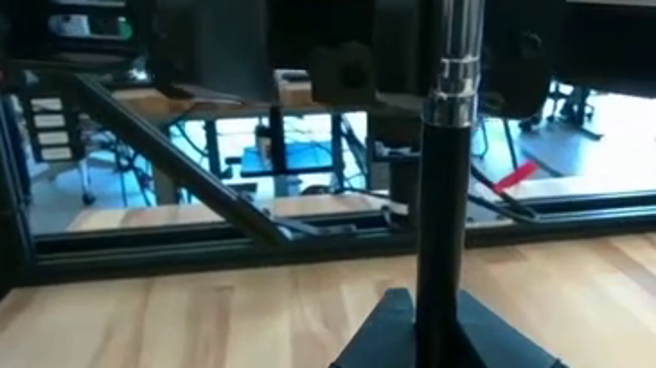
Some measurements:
[INFO] the dark handle at (x=437, y=261) depth: 8.8 centimeters
[INFO] the surface at (x=450, y=157) depth (from camera): 8.2 centimeters
[INFO] range to the surface at (x=640, y=350): 36.3 centimeters
[INFO] closer to viewer the surface at (x=38, y=322) vs the surface at (x=85, y=232): The surface at (x=38, y=322)
[INFO] the surface at (x=90, y=65) distance from viewpoint: 16.2 centimeters
[INFO] far object the surface at (x=367, y=15) vs the surface at (x=35, y=336): The surface at (x=35, y=336)
